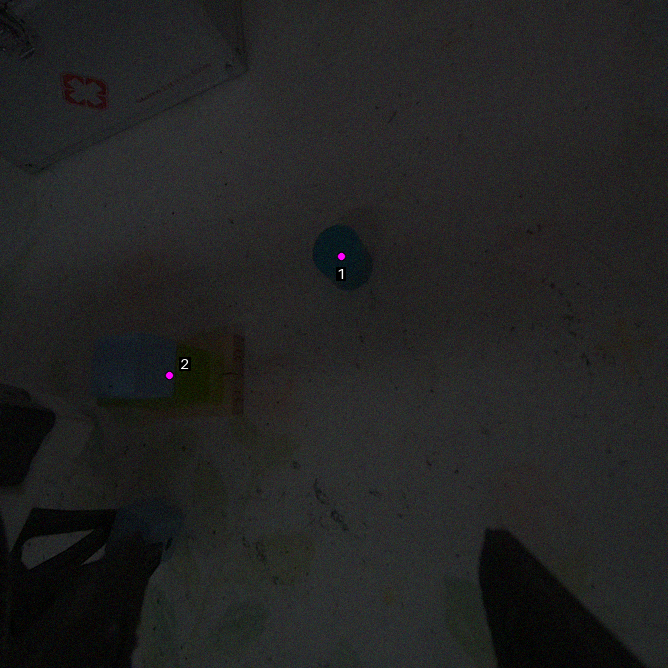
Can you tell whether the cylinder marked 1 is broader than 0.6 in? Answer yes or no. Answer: yes
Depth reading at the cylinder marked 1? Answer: 9.6 in
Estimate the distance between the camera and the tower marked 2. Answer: 9.0 in
